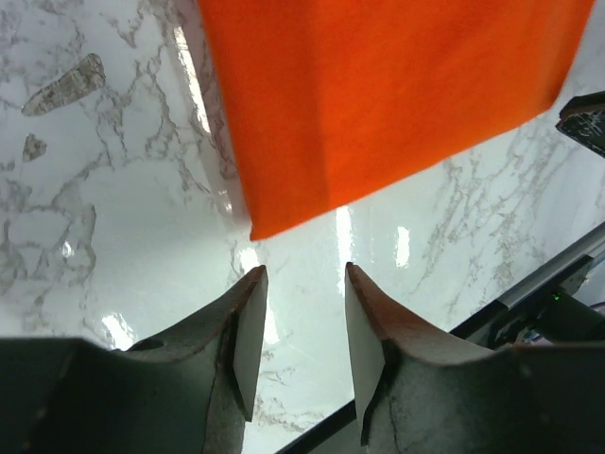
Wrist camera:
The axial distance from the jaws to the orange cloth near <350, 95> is 5.0 centimetres.
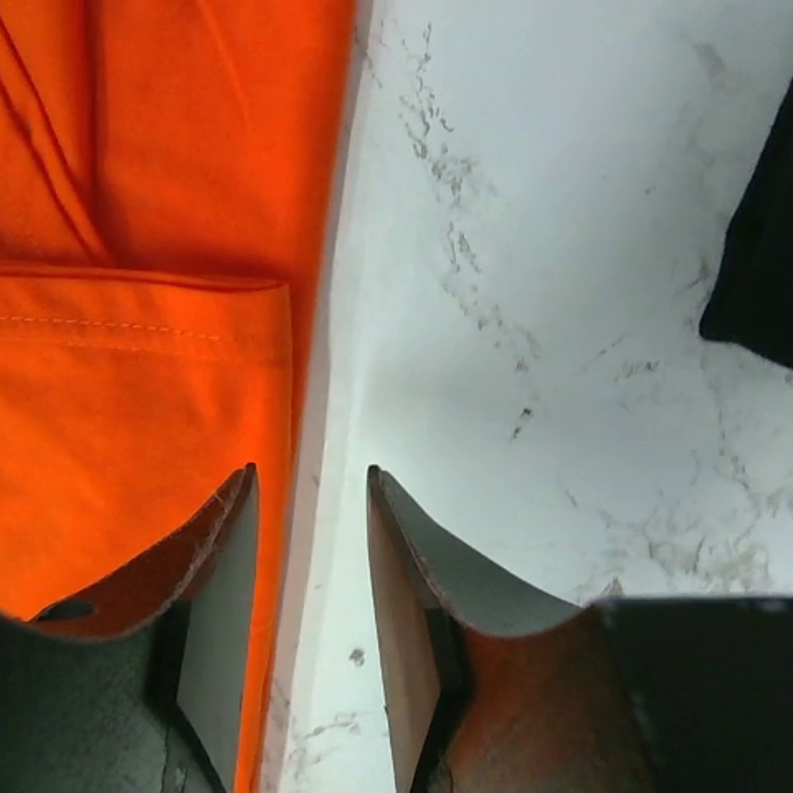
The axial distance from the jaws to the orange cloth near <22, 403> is 3.9 centimetres.
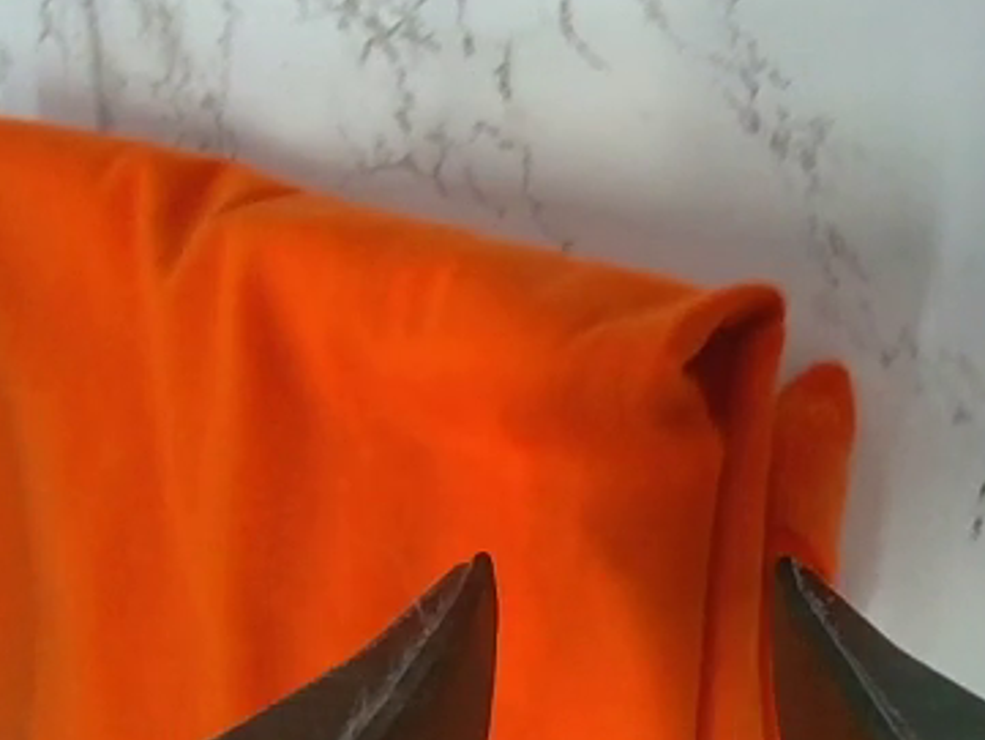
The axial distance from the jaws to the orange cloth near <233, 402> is 5.4 centimetres.
